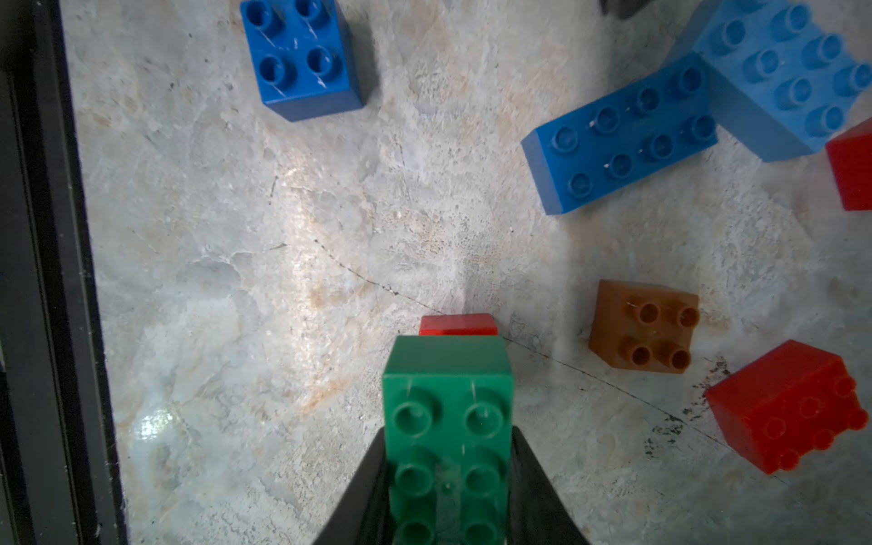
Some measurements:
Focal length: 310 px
(1) how wide is the blue square at (604,146), more than 0.02 m? Write 1 for yes and 0 for no.
Solution: 1
(2) From this vantage point, how far off is the blue square at (604,146)?
Solution: 0.114 m
